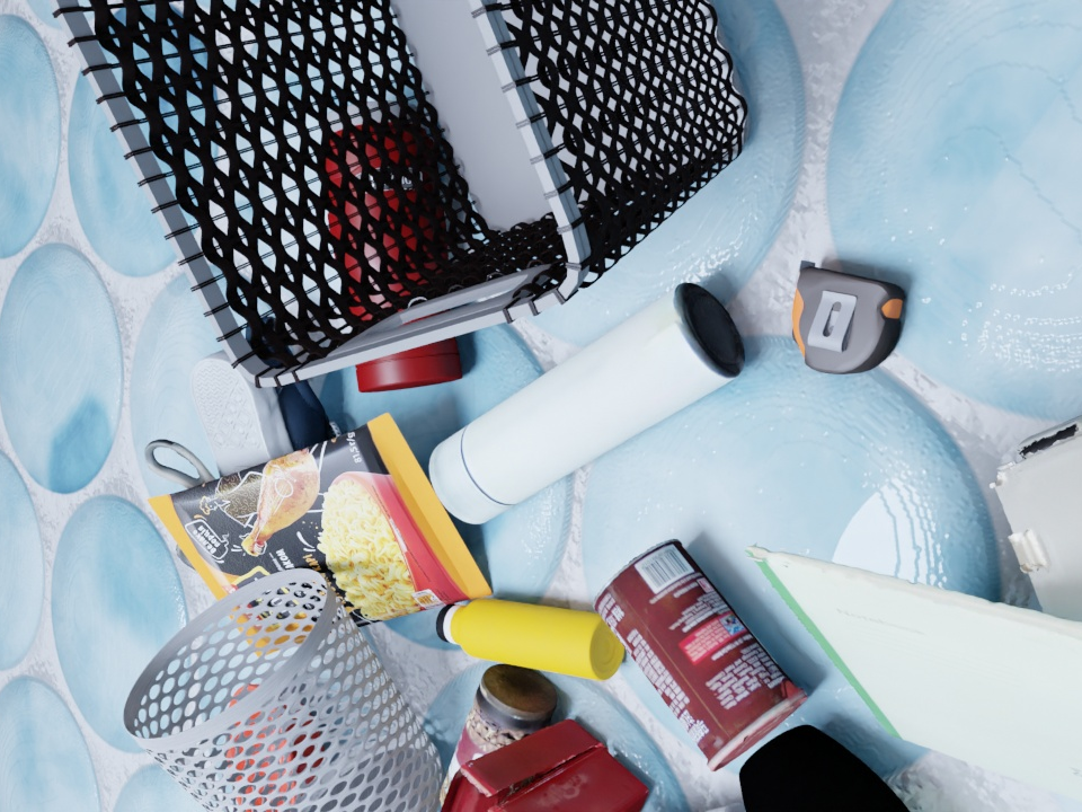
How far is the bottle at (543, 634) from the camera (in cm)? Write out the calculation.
Opposite edges: (437, 619), (625, 651)
Actual span across the view ≈ 13.3 cm
Apparent span = √((625 − 437)² + (651 − 619)²) = 191 px
Focal length ≈ 1030 px
Depth = focal length × actual span ÷ apparent span = 1030 × 13.3 ÷ 191 = 71.7 cm
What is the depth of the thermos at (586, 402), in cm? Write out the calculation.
Opposite edges: (441, 502), (731, 317)
Actual span across the view ≈ 22.3 cm
Apparent span = √((731 − 441)² + (502 − 317)²) = 344 px
Depth = focal length × actual span ÷ apparent span = 1030 × 22.3 ÷ 344 = 66.8 cm
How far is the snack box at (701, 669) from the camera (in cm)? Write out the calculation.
Opposite edges: (623, 567), (764, 737)
Actual span across the view ≈ 13.3 cm
Apparent span = √((764 − 623)² + (737 − 567)²) = 221 px
Depth = focal length × actual span ÷ apparent span = 1030 × 13.3 ÷ 221 = 62.0 cm
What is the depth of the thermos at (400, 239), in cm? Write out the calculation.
Opposite edges: (375, 121), (404, 388)
Actual span across the view ≈ 19.9 cm
Apparent span = √((404 − 375)² + (388 − 121)²) = 269 px
Depth = focal length × actual span ÷ apparent span = 1030 × 19.9 ÷ 269 = 76.2 cm
